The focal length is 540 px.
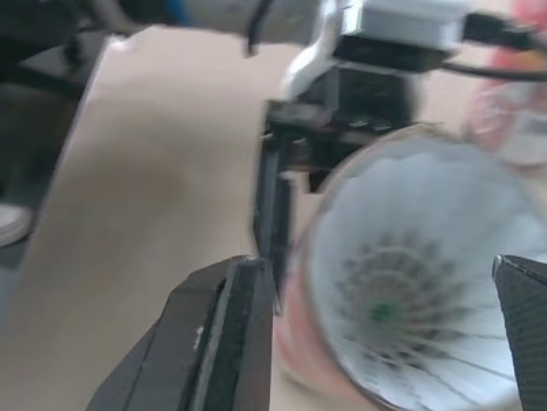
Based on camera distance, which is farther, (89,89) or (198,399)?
(89,89)

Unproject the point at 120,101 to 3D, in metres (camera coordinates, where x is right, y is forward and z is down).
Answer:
(-0.105, 0.388, -0.072)

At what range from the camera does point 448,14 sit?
179 mm

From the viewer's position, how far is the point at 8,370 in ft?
0.86

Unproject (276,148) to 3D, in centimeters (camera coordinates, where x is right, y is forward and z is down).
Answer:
(0.2, 23.6, -2.5)

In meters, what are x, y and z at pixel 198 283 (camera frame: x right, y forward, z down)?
(-0.011, 0.080, 0.012)

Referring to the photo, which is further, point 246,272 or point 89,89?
point 89,89

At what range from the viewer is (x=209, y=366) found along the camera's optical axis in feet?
0.21

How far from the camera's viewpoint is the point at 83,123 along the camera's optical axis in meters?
0.37

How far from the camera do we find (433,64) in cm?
20.2

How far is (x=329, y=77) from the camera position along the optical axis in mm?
224

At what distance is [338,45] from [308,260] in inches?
3.85

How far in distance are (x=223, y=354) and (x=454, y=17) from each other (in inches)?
6.15

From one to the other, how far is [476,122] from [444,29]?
0.18m

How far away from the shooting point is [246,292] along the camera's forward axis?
77mm

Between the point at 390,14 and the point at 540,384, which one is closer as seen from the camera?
the point at 540,384

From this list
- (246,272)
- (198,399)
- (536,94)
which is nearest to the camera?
(198,399)

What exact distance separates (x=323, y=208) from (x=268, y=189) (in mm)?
94

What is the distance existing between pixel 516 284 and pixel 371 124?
141 mm

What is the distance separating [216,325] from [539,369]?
0.05 metres

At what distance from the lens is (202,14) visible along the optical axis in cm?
29.8

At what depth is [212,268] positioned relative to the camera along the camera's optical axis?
0.09 m

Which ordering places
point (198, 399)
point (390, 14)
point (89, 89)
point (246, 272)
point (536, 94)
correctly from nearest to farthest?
point (198, 399) → point (246, 272) → point (390, 14) → point (536, 94) → point (89, 89)
